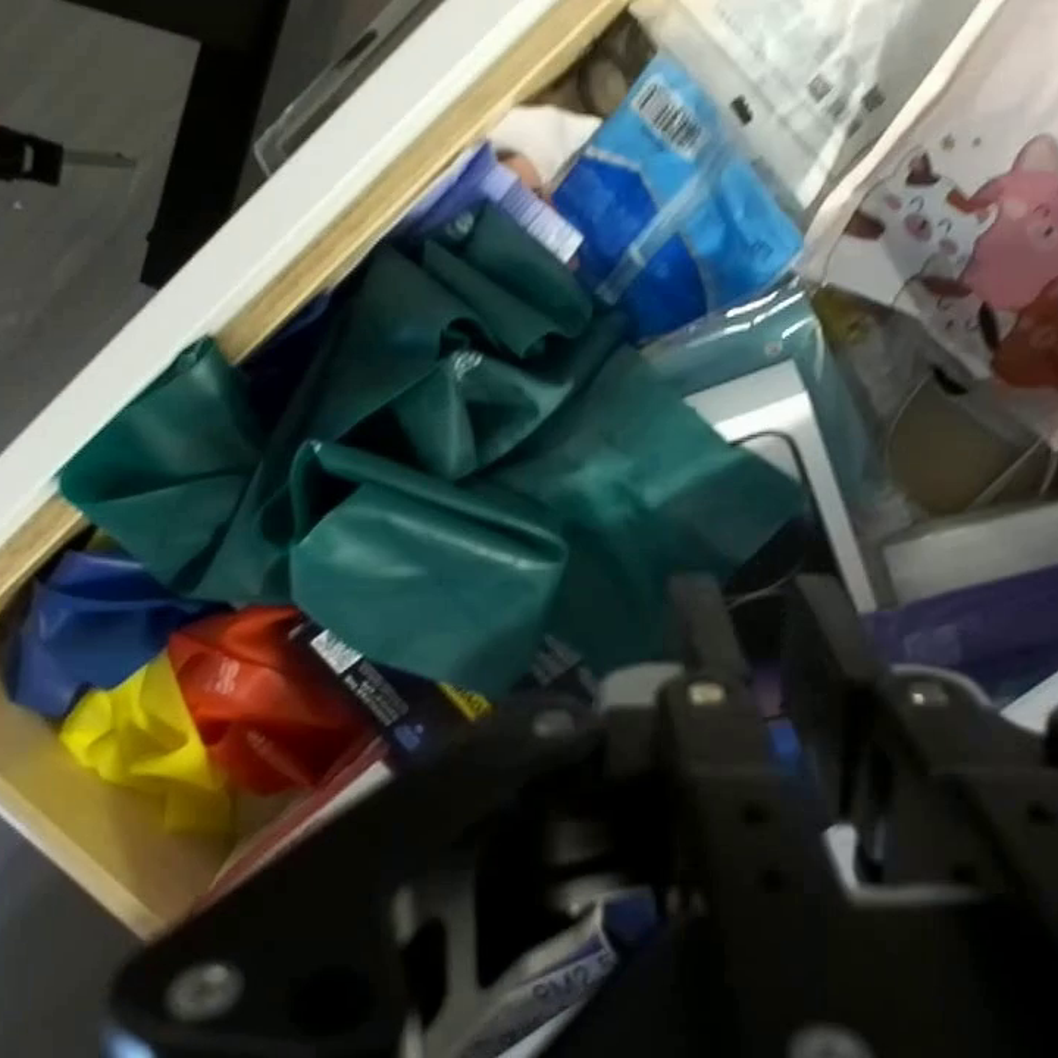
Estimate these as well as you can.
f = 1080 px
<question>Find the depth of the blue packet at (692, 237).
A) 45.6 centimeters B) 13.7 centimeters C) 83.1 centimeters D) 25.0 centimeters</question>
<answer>A) 45.6 centimeters</answer>
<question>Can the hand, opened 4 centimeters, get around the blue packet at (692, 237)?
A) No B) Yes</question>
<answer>A) No</answer>
